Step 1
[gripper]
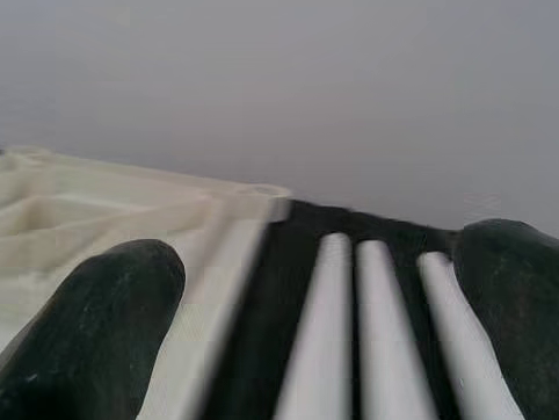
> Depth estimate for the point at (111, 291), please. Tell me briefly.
7.1 centimeters.
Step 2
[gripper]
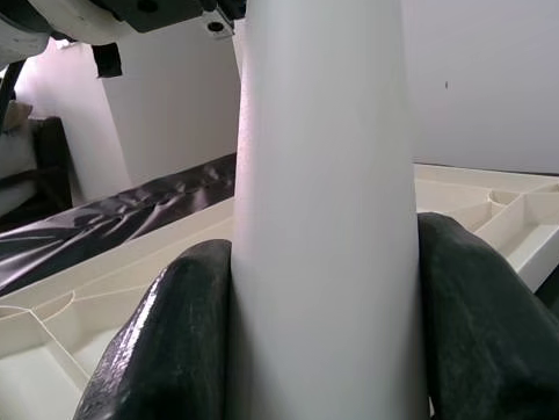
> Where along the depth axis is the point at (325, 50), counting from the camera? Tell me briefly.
Approximately 8.3 centimeters.
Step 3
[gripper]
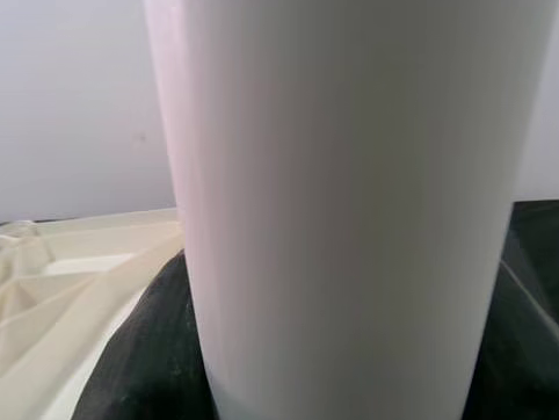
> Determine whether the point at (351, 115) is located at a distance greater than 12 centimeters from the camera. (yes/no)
no
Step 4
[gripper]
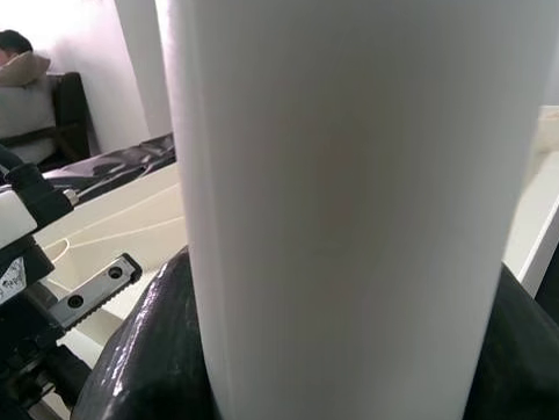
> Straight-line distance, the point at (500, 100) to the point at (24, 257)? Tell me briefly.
About 13.4 centimeters apart.
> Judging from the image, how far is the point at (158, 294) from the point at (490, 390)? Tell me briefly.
Around 4.5 centimeters, point to point.
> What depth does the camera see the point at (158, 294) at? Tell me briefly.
Looks like 6.5 centimeters.
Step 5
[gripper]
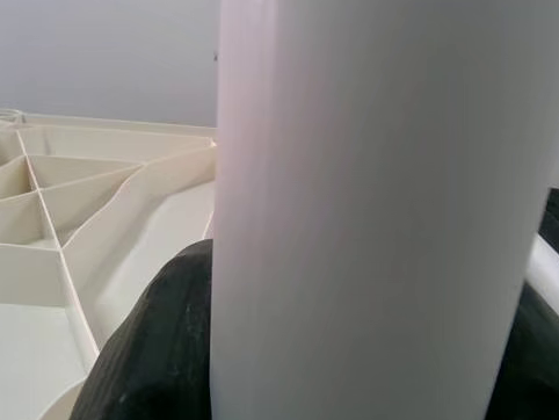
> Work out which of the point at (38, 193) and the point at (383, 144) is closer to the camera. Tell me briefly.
The point at (383, 144), I think.
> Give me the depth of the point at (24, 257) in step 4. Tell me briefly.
13.7 centimeters, roughly.
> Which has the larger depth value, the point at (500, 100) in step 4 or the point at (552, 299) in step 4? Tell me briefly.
The point at (552, 299) in step 4 is further.
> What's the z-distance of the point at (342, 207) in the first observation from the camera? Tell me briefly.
It's about 54.8 centimeters away.
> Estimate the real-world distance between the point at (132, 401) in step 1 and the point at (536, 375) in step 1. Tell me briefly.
They're about 6.4 centimeters apart.
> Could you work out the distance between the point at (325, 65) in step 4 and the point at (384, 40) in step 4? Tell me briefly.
About 0.6 centimeters apart.
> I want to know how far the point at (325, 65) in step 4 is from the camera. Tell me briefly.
The depth is 4.9 centimeters.
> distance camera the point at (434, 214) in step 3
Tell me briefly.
Roughly 5.5 centimeters.
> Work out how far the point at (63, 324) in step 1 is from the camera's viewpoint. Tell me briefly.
I'd say 6.4 centimeters.
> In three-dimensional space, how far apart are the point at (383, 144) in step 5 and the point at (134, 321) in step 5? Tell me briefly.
Roughly 3.9 centimeters.
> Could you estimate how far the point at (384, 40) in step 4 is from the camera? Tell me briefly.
Depth: 4.8 centimeters.
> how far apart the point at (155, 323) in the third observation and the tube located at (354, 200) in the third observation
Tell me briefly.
Just about 3.2 centimeters.
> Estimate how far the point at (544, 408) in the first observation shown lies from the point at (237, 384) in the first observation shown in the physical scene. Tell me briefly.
About 22.1 centimeters, straight-line.
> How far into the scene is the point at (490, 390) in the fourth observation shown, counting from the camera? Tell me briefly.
That's 5.8 centimeters.
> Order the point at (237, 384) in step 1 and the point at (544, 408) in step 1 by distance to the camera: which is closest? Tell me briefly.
That's the point at (544, 408) in step 1.
